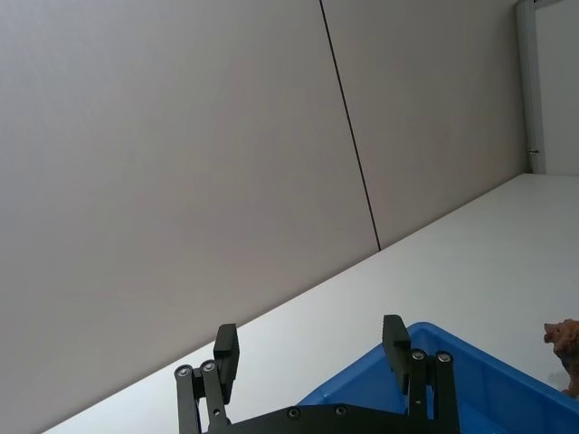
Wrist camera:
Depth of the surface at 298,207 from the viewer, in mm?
567 millimetres.
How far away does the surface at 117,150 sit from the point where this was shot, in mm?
444 millimetres.
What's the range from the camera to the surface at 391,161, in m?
0.632 metres.
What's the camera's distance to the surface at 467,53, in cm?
66.3 centimetres.
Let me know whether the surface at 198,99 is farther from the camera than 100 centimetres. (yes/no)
No.
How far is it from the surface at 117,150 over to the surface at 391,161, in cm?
43.8 centimetres.
